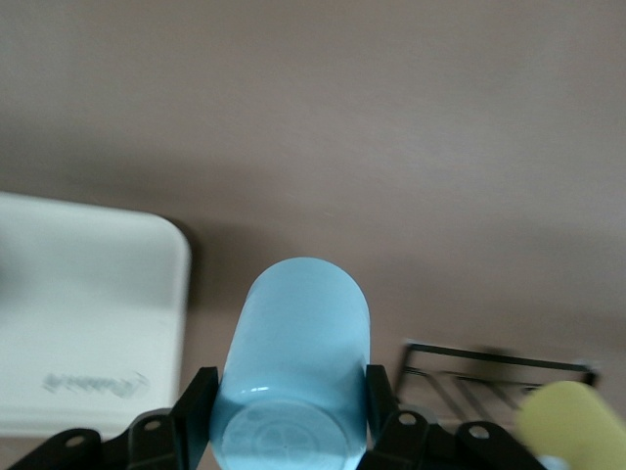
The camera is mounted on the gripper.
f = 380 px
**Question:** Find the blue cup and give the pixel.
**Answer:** x=304, y=338

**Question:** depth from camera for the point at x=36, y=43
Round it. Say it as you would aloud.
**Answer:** Twelve inches.

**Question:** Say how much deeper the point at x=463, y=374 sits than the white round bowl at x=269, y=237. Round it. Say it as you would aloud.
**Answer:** Not found.

